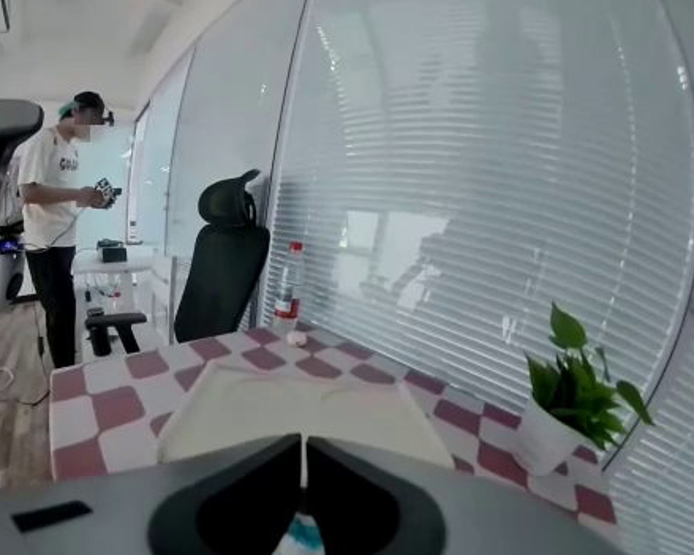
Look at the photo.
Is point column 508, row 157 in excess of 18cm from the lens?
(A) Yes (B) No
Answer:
(A) Yes
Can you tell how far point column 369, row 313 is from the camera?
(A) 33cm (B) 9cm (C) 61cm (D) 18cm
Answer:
(C) 61cm
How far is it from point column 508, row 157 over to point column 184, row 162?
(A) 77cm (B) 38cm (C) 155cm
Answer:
(C) 155cm
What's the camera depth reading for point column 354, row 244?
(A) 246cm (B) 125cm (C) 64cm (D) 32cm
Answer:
(C) 64cm
